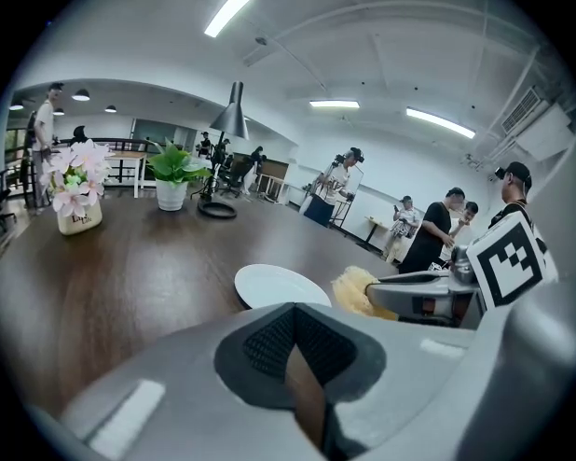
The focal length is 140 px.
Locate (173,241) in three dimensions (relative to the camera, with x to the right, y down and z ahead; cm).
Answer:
(-24.8, 2.2, 26.0)

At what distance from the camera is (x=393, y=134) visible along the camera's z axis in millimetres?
2543

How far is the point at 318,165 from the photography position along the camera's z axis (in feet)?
13.032

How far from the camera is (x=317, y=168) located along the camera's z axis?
3.999m

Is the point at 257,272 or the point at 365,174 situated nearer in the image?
the point at 257,272

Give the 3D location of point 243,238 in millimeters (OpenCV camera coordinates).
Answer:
(-122, 22, 380)

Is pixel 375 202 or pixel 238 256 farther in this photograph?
pixel 375 202

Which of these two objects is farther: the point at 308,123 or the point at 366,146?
the point at 308,123

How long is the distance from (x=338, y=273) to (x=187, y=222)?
0.445m

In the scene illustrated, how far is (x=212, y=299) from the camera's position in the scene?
0.181 metres

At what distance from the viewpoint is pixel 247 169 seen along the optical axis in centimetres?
325.1

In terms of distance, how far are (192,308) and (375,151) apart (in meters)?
4.115

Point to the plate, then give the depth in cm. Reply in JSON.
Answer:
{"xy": [281, 285], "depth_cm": 25.2}

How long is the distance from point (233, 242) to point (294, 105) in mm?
4885

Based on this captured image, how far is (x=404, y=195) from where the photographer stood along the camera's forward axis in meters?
2.587

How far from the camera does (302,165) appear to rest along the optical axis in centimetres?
432.0

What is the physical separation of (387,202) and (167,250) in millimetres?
3737

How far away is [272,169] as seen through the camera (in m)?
4.864
